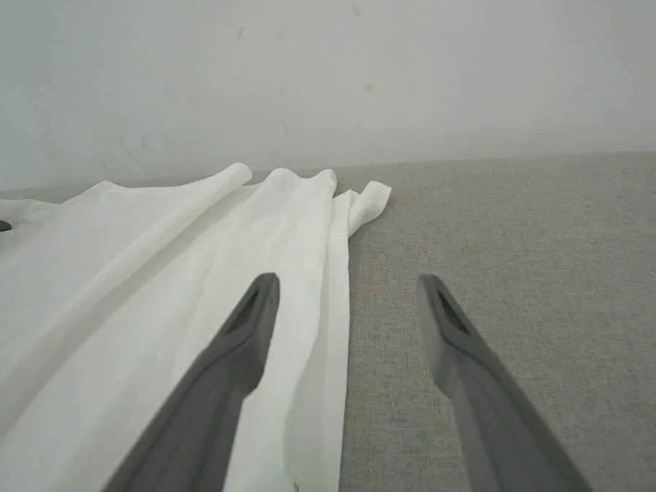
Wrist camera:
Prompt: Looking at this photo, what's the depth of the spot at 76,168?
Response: 629 millimeters

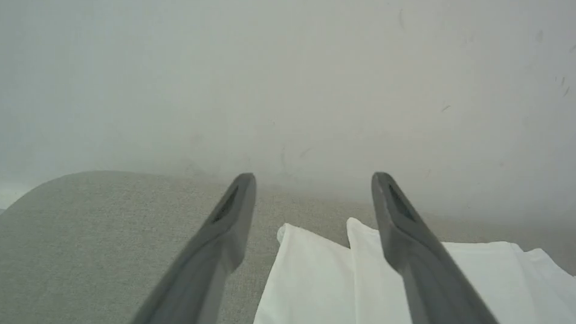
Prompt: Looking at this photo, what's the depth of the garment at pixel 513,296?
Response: 302 millimeters

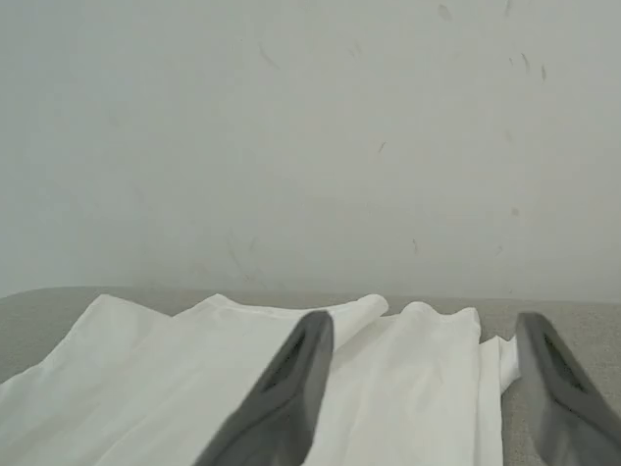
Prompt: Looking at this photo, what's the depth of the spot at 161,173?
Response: 700 millimeters

